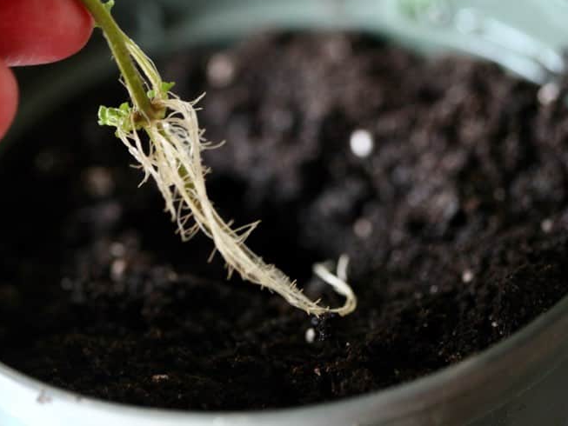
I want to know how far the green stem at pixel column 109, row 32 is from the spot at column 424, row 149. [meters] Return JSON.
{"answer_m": 0.106}
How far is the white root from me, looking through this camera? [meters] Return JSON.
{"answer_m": 0.289}
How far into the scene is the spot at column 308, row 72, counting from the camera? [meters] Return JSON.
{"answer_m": 0.356}
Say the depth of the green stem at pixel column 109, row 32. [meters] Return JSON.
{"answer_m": 0.251}
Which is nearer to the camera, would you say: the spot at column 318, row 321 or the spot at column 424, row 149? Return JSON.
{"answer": "spot at column 318, row 321"}
